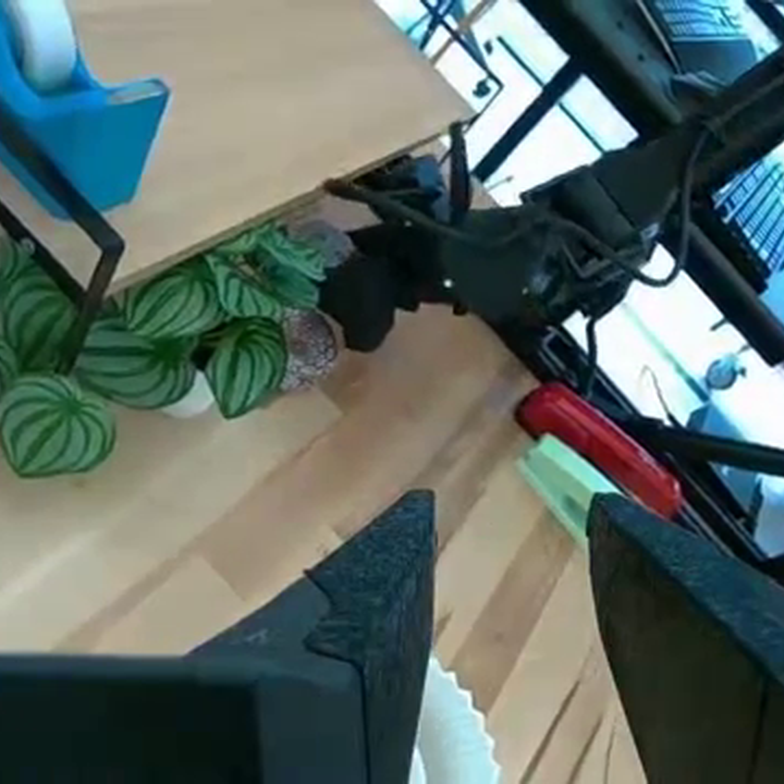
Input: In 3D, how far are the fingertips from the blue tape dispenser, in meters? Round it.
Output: about 0.29 m
